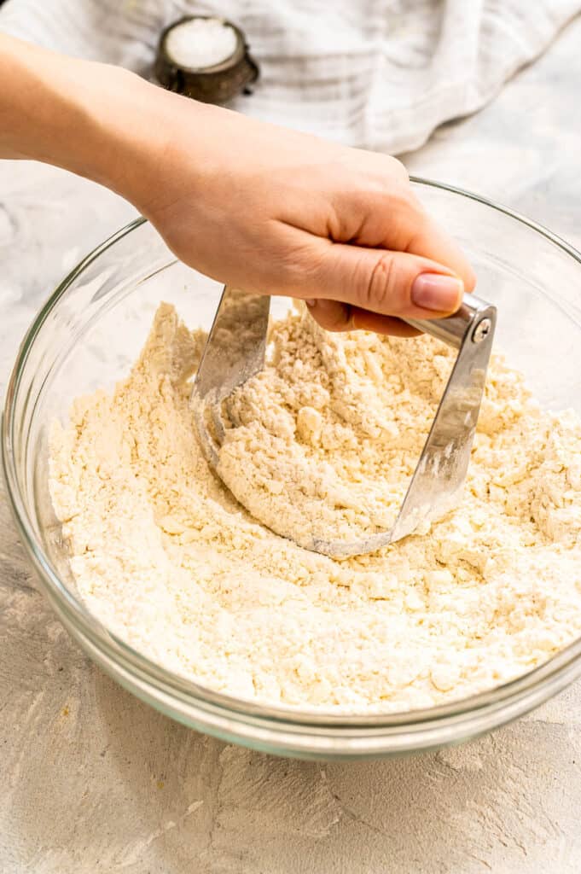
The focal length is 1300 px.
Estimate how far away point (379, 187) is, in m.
0.421
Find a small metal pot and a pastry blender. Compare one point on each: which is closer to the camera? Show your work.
Small metal pot: at (208, 76), depth ≈ 61.4 cm
Pastry blender: at (444, 434), depth ≈ 44.1 cm
Depths: 44.1 < 61.4
Closer: pastry blender
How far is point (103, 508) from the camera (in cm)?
45.5
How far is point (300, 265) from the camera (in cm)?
41.7
